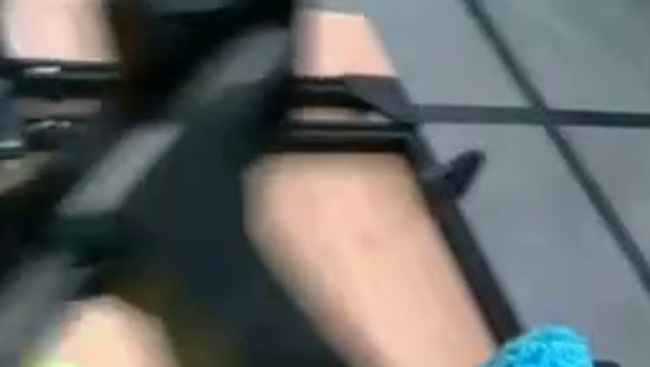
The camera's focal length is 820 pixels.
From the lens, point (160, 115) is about 0.14 meters away.
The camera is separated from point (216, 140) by 0.13 meters.
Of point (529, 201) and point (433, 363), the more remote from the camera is point (529, 201).
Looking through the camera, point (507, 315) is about 0.63 meters away.
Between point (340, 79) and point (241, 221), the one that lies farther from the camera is point (340, 79).
